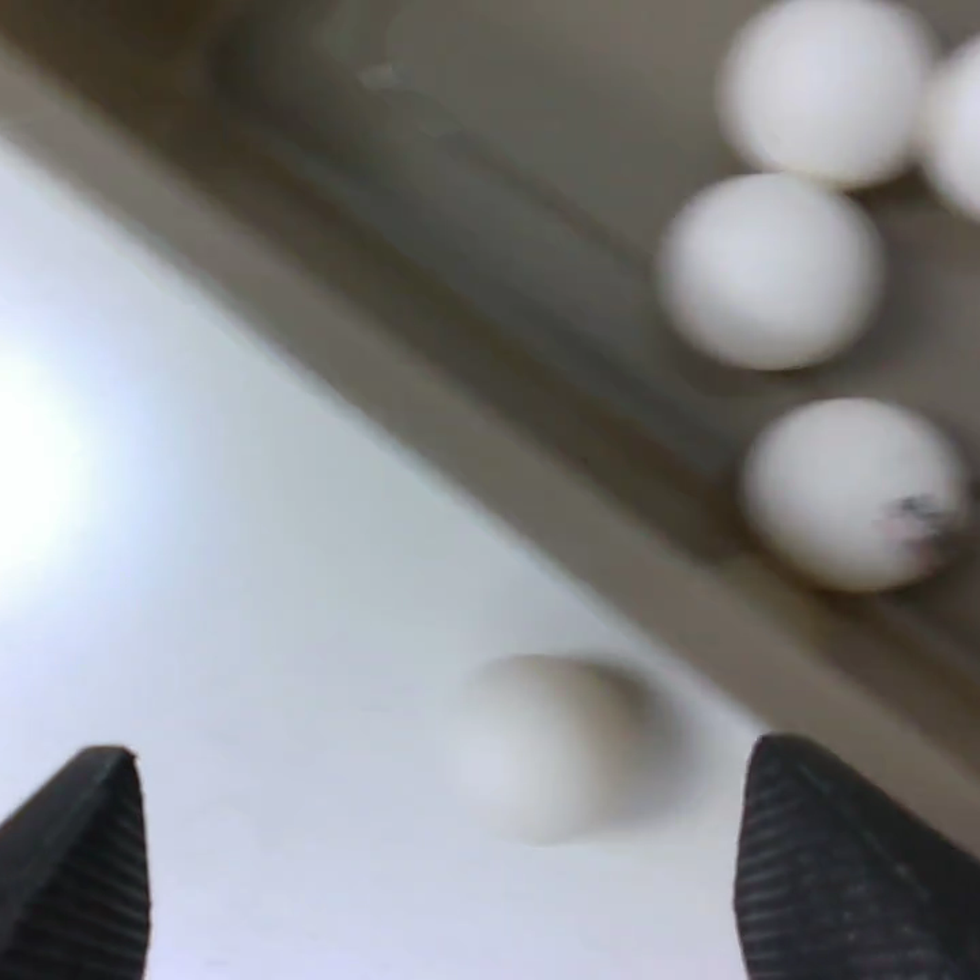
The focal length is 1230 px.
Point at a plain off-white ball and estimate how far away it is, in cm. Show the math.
Pixel: (549, 730)
Endpoints: (448, 740), (642, 760)
Size in pixels = sqrt((642 - 448)^2 + (760 - 740)^2) = 195 px
Physical size: about 4.3 cm
Distance from the camera = focal length * physical size / size in pixels = 1230 * 4.3 / 195 = 27.1 cm
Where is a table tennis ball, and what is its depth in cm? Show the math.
Pixel: (856, 494)
Endpoints: (759, 436), (950, 548)
Size in pixels = sqrt((950 - 759)^2 + (548 - 436)^2) = 221 px
Physical size: about 4.2 cm
Distance from the camera = focal length * physical size / size in pixels = 1230 * 4.2 / 221 = 23.4 cm
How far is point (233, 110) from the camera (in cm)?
29.0
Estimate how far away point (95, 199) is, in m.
0.20
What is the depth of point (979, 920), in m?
0.08
